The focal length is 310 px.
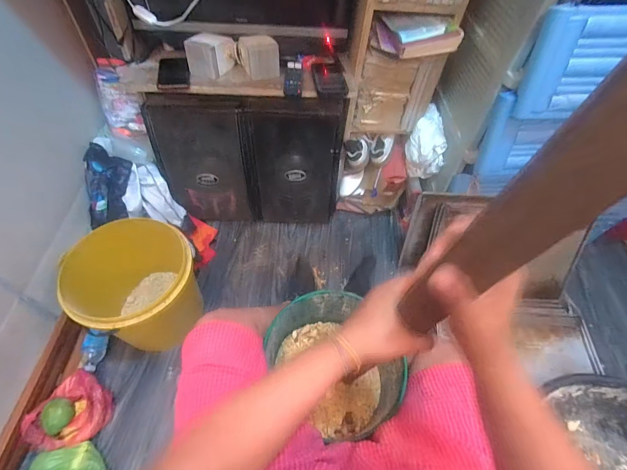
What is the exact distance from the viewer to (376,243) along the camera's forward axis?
47.04 inches

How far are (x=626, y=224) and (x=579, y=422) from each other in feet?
2.847

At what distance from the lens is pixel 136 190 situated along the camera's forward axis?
966 millimetres

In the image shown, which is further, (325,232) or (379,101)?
(325,232)

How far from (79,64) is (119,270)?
1.946ft

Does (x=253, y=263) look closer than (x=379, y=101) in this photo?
No

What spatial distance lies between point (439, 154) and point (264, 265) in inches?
26.85

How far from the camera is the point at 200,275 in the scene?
104.8 cm

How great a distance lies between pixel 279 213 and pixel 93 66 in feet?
2.320

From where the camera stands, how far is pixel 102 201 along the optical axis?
35.65 inches

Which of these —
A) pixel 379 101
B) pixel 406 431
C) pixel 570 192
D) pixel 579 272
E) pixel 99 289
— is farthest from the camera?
pixel 579 272

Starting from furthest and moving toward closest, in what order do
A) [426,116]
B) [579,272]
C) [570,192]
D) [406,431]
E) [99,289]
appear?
[579,272]
[426,116]
[99,289]
[406,431]
[570,192]

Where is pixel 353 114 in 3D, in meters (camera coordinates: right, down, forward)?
(0.121, -0.366, 0.936)

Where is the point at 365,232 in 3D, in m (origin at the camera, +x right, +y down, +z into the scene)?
(0.202, -0.011, 1.204)

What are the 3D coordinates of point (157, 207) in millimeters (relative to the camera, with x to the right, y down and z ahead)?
(-505, -89, 1004)

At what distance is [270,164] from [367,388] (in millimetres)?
705

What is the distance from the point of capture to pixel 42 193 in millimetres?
785

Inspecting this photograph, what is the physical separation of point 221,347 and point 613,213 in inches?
48.32

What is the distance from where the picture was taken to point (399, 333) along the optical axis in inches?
13.40

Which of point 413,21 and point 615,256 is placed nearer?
point 413,21

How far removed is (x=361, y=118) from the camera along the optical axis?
0.939 meters

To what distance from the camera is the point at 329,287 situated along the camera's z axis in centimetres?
107.0

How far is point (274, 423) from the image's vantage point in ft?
1.009
